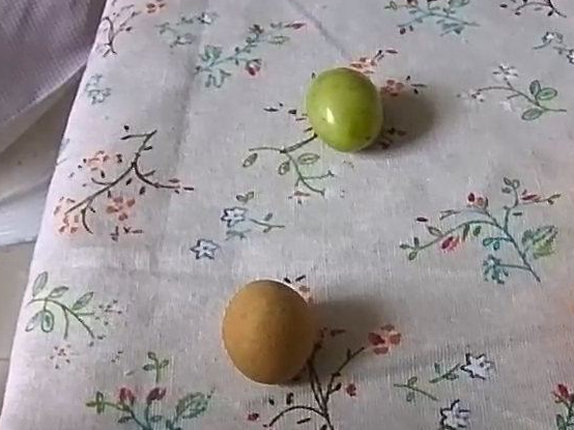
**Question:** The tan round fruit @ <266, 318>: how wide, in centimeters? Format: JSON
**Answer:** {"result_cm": 2.8}

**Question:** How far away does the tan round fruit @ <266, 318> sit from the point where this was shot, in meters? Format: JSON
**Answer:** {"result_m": 0.219}

